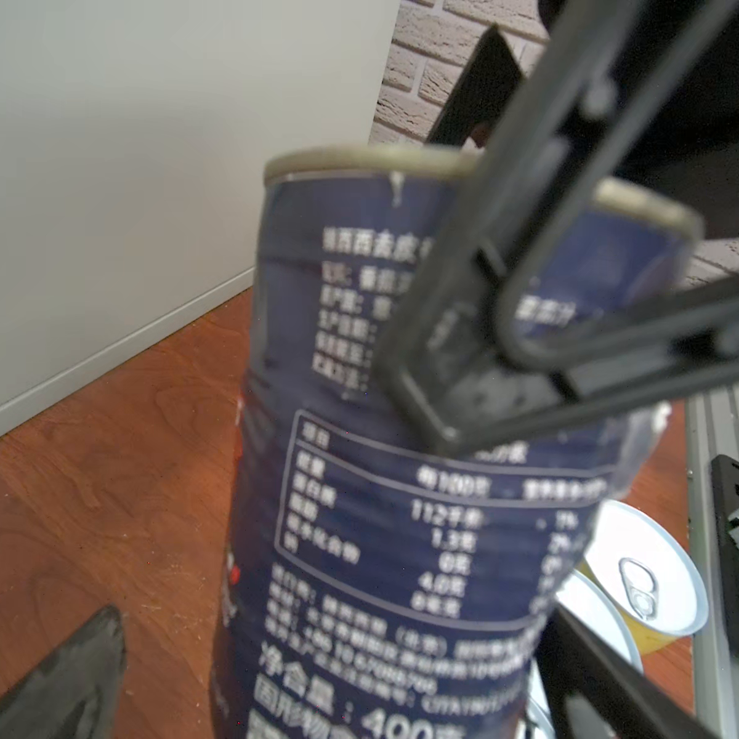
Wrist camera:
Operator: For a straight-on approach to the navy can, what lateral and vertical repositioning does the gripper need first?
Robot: Jog 1 cm right and 4 cm up.
